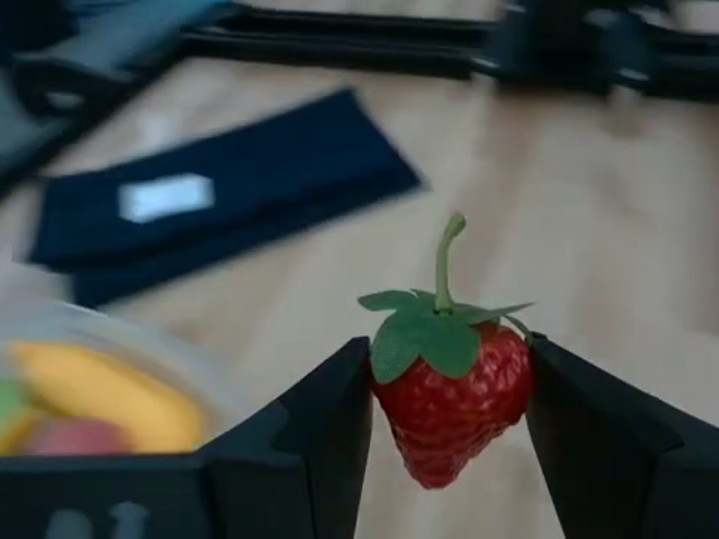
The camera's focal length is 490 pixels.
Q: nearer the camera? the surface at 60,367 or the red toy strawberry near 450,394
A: The red toy strawberry near 450,394
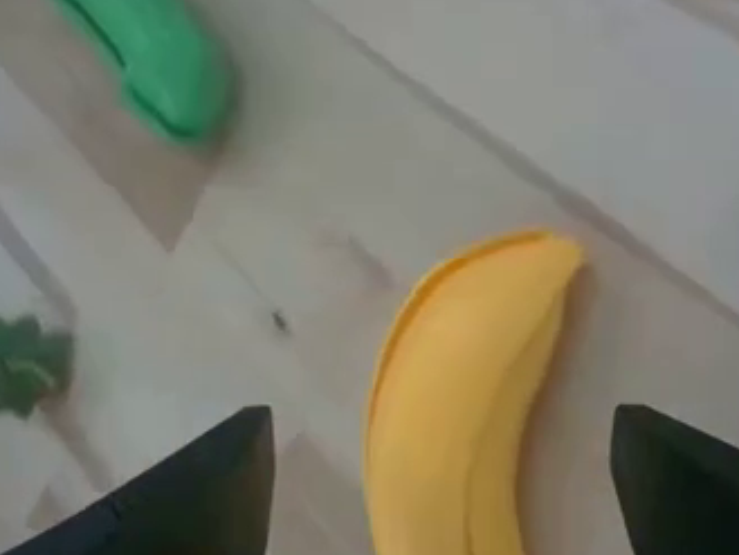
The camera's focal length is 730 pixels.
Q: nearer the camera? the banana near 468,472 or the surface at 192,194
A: The banana near 468,472
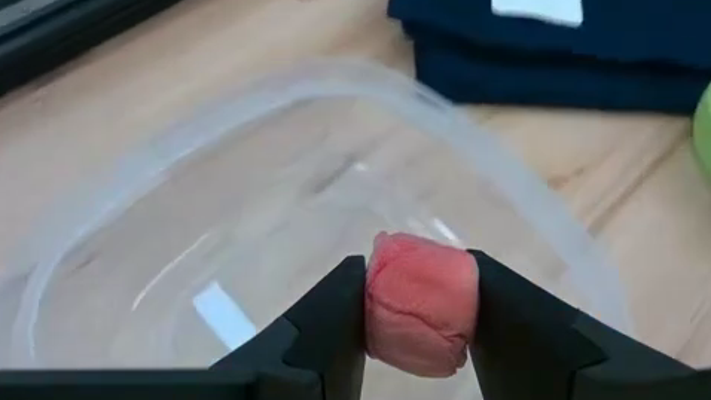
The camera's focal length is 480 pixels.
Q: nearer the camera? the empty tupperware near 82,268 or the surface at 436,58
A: The empty tupperware near 82,268
